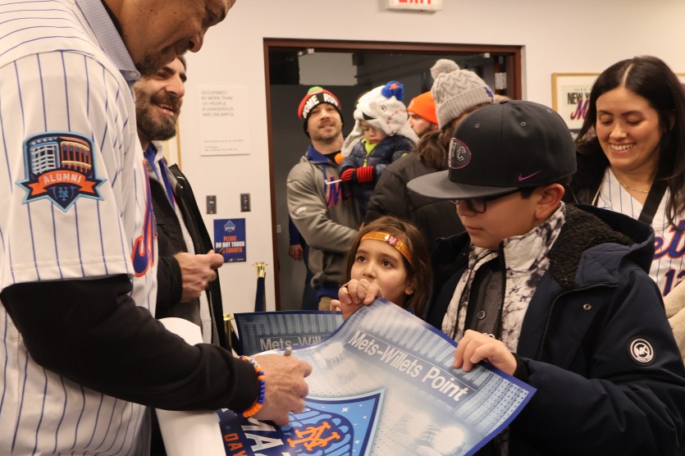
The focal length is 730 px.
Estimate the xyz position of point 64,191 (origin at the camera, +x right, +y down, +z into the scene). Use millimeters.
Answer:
(-325, -43, 829)

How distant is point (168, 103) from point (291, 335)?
36.6 inches

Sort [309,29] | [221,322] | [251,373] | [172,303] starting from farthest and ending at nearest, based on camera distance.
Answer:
1. [309,29]
2. [221,322]
3. [172,303]
4. [251,373]

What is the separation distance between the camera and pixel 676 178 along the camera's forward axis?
229cm

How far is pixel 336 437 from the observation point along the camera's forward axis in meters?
1.10

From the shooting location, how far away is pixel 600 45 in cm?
655

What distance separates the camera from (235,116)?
16.7 ft

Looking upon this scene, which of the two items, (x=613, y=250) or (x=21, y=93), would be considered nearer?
(x=21, y=93)

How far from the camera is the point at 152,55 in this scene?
3.75 ft

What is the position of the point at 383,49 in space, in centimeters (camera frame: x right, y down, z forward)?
(32, -139, 567)

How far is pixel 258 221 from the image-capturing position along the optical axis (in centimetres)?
523

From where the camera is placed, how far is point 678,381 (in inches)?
49.5

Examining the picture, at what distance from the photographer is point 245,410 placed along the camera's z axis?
1050mm

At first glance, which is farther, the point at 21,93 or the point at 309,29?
the point at 309,29

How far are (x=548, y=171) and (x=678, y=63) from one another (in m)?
6.37

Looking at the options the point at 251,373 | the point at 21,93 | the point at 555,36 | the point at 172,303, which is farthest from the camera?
the point at 555,36

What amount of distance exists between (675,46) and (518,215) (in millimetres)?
6377

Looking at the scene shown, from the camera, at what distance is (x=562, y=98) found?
251 inches

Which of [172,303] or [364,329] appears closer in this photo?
[364,329]

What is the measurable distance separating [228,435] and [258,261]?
13.5ft

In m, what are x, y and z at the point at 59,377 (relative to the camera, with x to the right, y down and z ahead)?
(-0.36, 0.19, 0.92)

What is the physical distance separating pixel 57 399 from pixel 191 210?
152cm

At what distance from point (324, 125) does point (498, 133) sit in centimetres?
313
